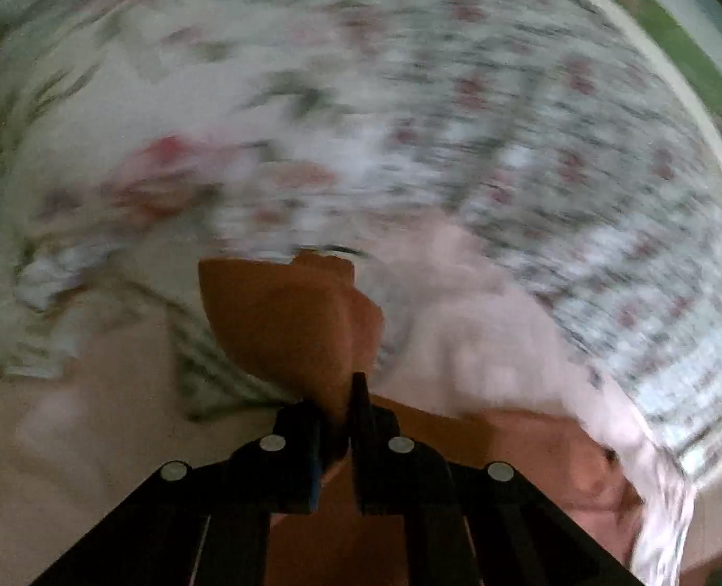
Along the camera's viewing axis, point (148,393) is 0.163m out.
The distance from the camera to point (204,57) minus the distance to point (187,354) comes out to -0.047m.
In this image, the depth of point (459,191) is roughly 0.364m.
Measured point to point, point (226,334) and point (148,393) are 0.103m apart.
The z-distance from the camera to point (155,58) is 0.122m.
